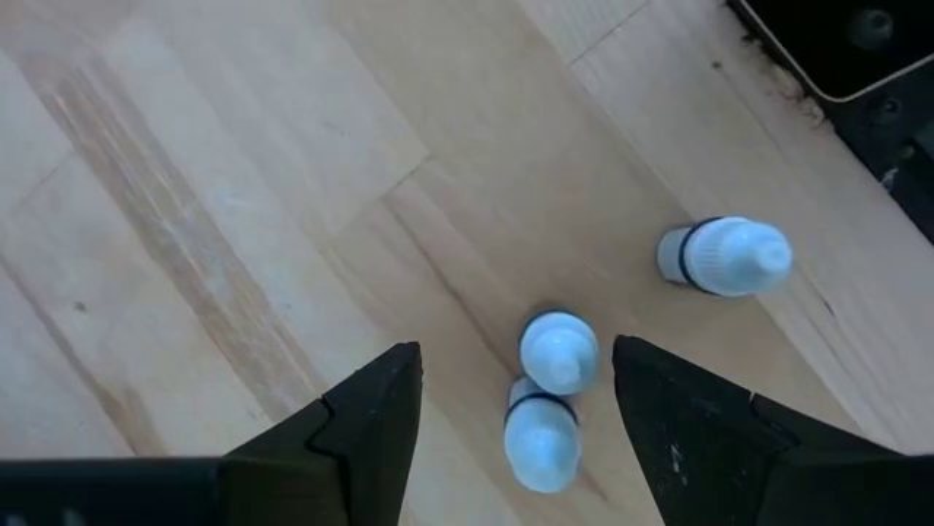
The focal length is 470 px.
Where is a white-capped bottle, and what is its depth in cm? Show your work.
Position in the image: (540, 437)
Edge pixels: (504, 435), (578, 435)
Apparent span = 578 - 504 = 74 px
Actual span ≈ 1.7 cm
Depth = focal length * actual span / apparent span = 470 * 1.7 / 74 = 10.8 cm
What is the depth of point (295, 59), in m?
0.148
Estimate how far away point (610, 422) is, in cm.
13.7
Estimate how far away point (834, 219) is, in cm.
12.9
